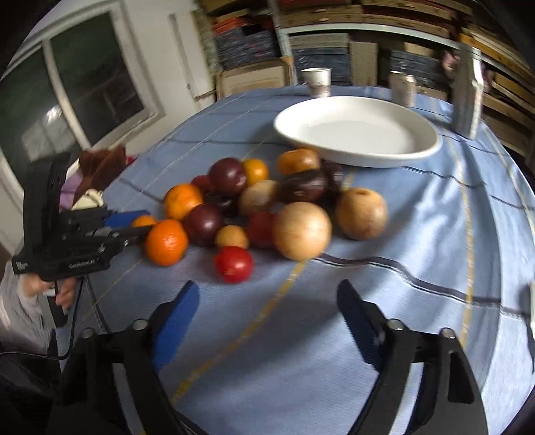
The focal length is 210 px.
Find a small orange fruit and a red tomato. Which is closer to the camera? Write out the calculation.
Small orange fruit: at (166, 243), depth ≈ 16.7 cm
Red tomato: at (233, 262), depth ≈ 14.6 cm
Compare the depths: 14.6 < 16.7
Answer: red tomato
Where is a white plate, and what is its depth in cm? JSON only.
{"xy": [350, 130], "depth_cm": 28.4}
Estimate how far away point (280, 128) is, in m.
0.26
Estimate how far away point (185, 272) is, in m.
0.17
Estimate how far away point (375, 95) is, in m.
0.42
